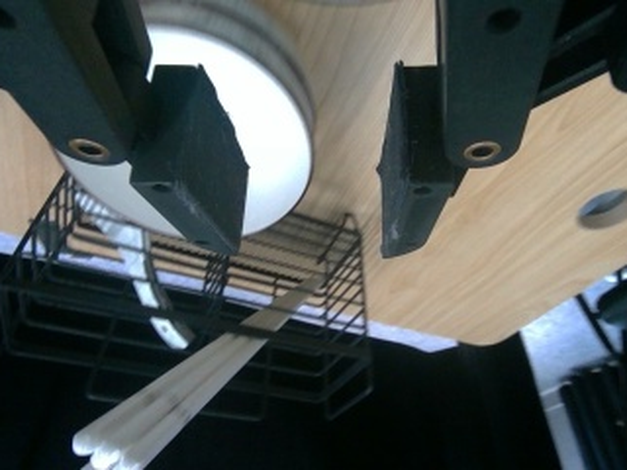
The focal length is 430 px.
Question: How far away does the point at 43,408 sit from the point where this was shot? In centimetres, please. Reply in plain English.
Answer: Estimated at 99.4 centimeters.

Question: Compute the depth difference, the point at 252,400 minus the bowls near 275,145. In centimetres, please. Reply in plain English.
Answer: By about 99.0 centimeters.

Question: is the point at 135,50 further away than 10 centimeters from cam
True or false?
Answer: False.

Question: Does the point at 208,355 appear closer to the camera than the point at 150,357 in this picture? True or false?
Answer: True.

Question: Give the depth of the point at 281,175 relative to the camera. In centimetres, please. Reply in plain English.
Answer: 20.1 centimeters, roughly.

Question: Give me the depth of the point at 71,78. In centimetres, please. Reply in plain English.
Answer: Its depth is about 5.7 centimeters.

